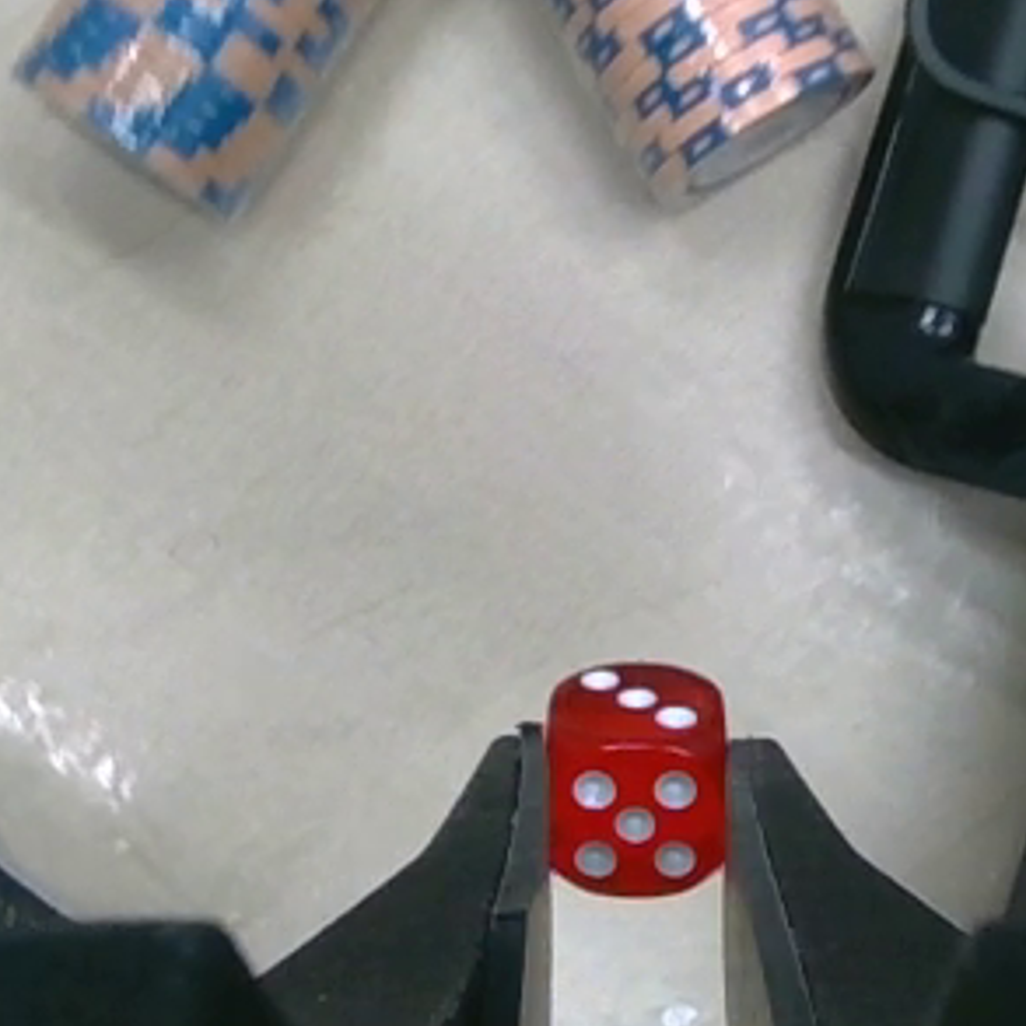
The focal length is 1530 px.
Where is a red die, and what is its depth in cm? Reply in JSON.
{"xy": [639, 768], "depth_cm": 14.4}
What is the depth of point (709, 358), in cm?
25.8
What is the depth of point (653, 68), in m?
0.23
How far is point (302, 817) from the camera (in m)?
0.25
